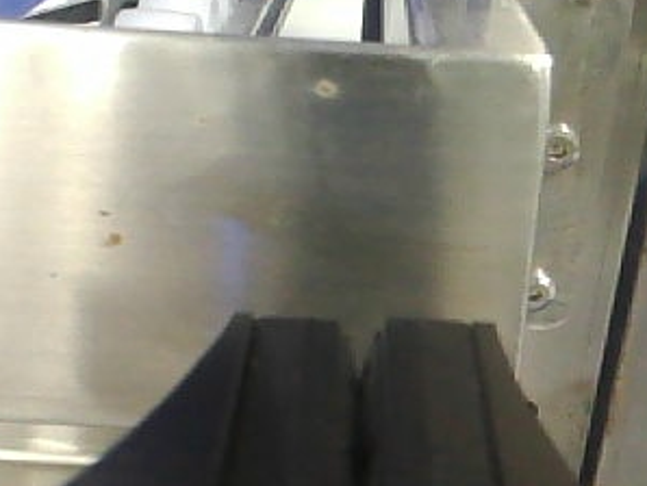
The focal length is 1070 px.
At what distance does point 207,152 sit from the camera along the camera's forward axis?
14.6cm

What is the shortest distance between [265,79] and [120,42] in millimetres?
24

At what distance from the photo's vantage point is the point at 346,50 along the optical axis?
15.3 cm

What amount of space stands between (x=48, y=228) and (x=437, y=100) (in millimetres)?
64

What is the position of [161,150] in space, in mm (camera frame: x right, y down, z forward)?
(-23, -13, 150)

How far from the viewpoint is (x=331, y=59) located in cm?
13.9

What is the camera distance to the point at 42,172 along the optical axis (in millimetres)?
160

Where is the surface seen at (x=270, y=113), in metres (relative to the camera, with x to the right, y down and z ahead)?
(-0.007, -0.017, 0.142)

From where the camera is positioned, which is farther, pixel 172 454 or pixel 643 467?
pixel 643 467

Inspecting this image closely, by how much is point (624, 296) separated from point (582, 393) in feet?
0.111

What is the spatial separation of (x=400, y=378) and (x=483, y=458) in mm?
17

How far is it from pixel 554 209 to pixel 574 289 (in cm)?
2.9

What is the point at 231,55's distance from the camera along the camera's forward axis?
0.474ft

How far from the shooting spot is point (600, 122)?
11.60 inches

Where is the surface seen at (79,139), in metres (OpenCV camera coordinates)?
(-0.036, -0.015, 0.156)

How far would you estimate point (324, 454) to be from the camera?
0.096 meters

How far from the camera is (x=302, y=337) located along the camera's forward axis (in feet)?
0.419

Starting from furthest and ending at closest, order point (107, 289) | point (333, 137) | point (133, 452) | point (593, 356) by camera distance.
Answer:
point (593, 356) → point (107, 289) → point (333, 137) → point (133, 452)

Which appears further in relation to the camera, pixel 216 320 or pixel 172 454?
pixel 216 320

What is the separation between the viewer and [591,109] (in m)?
0.292

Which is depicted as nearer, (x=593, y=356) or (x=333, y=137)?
(x=333, y=137)

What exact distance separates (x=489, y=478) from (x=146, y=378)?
0.282ft

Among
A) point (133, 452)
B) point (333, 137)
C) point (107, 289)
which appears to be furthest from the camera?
point (107, 289)
